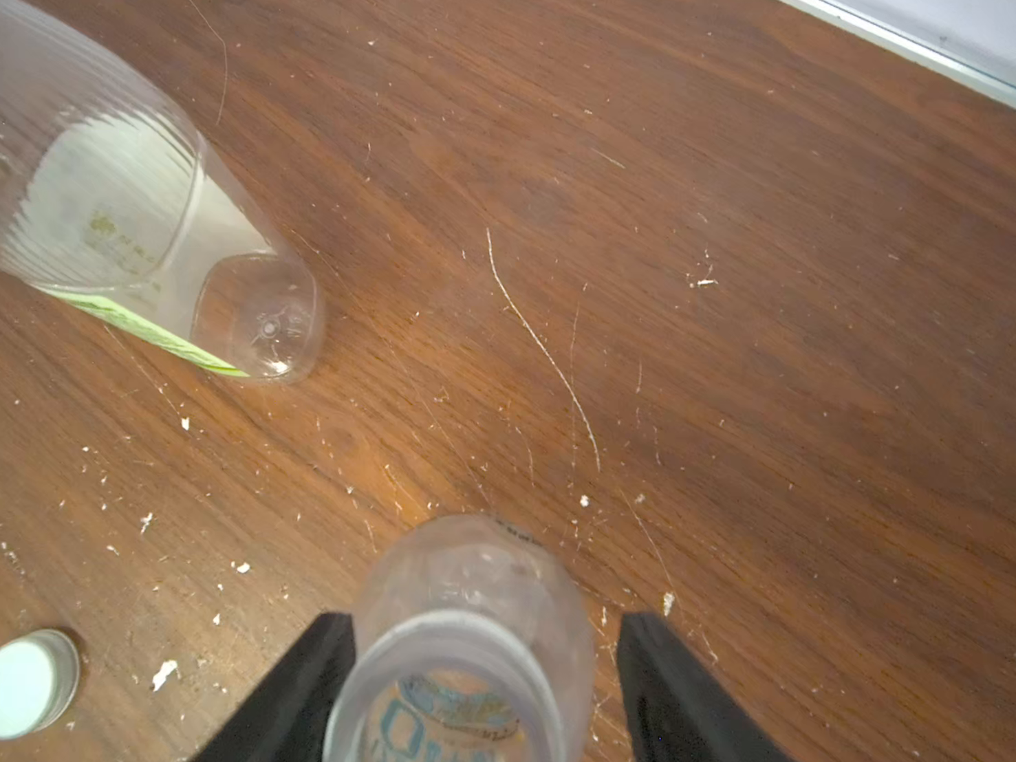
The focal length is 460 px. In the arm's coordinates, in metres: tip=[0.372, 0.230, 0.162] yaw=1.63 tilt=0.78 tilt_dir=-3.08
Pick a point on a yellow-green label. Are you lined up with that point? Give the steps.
Yellow-green label: at (102, 307)
Spot straight below the gripper: (469, 581)
Offset right in the image ≈ -0.118 m
Offset up in the image ≈ 0.083 m
Image right, in the arm's axes = (cos(yaw), sin(yaw)) = (cos(1.63), sin(1.63)) = (-0.059, 0.998)
Image up, in the arm's axes = (-sin(yaw), cos(yaw)) = (-0.998, -0.059)
Move = offset right × image right + offset up × image up = -0.118 × (-0.059, 0.998) + 0.083 × (-0.998, -0.059) = (-0.076, -0.123) m
Target = tip + move = (0.372, 0.230) + (-0.076, -0.123) = (0.296, 0.107) m
Length of the move = √((-0.076)² + (-0.123)²) = 0.145 m
Lined up (within 0.02 m)? 0.145 ≥ 0.02, so no
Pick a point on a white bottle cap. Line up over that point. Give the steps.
White bottle cap: at (24, 691)
Spot straight below the gripper: (469, 581)
Offset right in the image ≈ -0.206 m
Offset up in the image ≈ -0.046 m
Image right, in the arm's axes = (cos(yaw), sin(yaw)) = (cos(1.63), sin(1.63)) = (-0.059, 0.998)
Image up, in the arm's axes = (-sin(yaw), cos(yaw)) = (-0.998, -0.059)
Move = offset right × image right + offset up × image up = -0.206 × (-0.059, 0.998) + (-0.046) × (-0.998, -0.059) = (0.058, -0.203) m
Target = tip + move = (0.372, 0.230) + (0.058, -0.203) = (0.430, 0.027) m
Length of the move = √(0.058² + (-0.203)²) = 0.211 m
Lined up before moving (within 0.02 m)? 0.211 ≥ 0.02, so no
